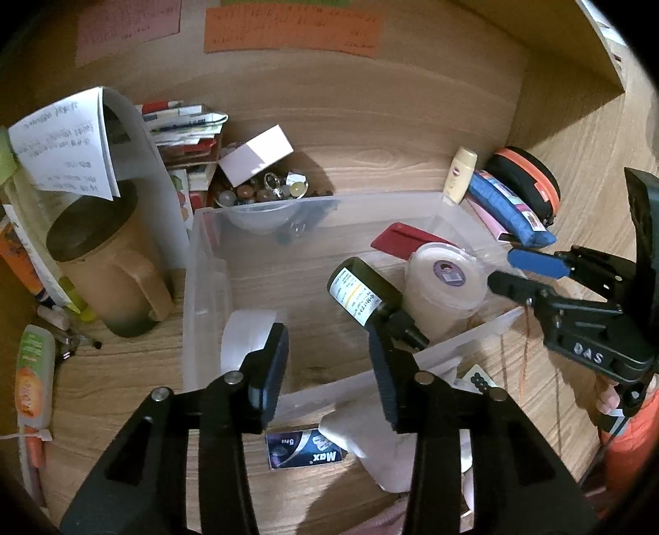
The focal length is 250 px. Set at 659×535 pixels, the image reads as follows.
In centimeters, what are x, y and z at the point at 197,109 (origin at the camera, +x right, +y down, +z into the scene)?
(-13.1, -15.6, 19.2)

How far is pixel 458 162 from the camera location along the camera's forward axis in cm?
35.0

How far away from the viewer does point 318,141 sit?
308mm

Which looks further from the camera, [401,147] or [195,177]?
[401,147]

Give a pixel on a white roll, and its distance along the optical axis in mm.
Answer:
(243, 337), 125 mm

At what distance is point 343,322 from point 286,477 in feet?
0.454

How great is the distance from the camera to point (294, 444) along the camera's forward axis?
0.446 ft

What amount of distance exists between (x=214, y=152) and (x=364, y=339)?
20.8 centimetres

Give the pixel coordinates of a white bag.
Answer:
[370, 448]

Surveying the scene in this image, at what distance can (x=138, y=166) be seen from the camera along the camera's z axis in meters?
0.145

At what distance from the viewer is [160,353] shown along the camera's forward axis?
173 mm

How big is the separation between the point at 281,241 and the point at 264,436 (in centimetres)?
17.1

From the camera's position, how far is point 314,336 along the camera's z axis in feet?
0.673

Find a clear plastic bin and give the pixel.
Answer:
(205,255)

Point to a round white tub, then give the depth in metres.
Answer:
(443, 283), 0.170 metres

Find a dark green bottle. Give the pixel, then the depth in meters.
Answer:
[365, 294], 0.190 meters

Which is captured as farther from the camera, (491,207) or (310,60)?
(491,207)

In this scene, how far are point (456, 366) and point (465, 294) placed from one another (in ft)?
0.174

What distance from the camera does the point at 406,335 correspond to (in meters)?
0.180

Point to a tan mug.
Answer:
[107, 263]

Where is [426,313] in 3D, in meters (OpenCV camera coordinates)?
(0.070, 0.034, 0.170)

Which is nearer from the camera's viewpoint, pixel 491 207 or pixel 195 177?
pixel 195 177

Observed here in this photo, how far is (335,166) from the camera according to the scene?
1.120ft
